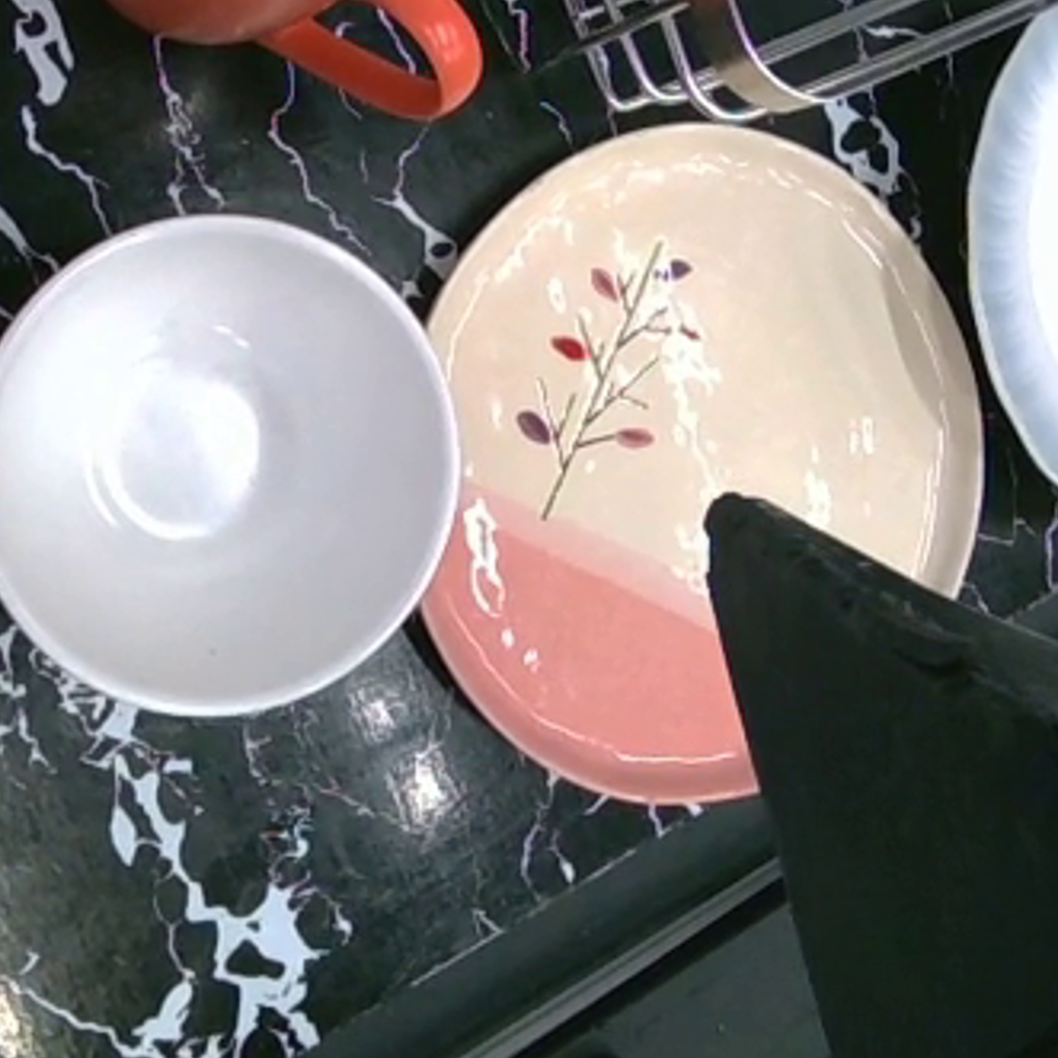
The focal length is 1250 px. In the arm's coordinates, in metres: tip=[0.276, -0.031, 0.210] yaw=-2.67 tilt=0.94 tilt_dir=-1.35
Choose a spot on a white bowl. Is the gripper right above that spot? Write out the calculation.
White bowl: at (215, 465)
Going straight down, the gripper lands at: (127, 454)
Gap right in the image: about 0.025 m
Gap up in the image: about -0.002 m
Image right, in the arm's axes = (cos(yaw), sin(yaw)) = (cos(-2.67), sin(-2.67)) = (-0.891, -0.454)
Image up, in the arm's axes = (-sin(yaw), cos(yaw)) = (0.454, -0.891)
Move = gap right * image right + gap up * image up = 0.025 * (-0.891, -0.454) + (-0.002) * (0.454, -0.891) = (-0.023, -0.010) m
Goal = tip + move = (0.276, -0.031) + (-0.023, -0.010) = (0.253, -0.041) m
Length of the move = sqrt((-0.023)^2 + (-0.010)^2) = 0.025 m
Lined up (within 0.02 m)? 0.025 >= 0.02, so no
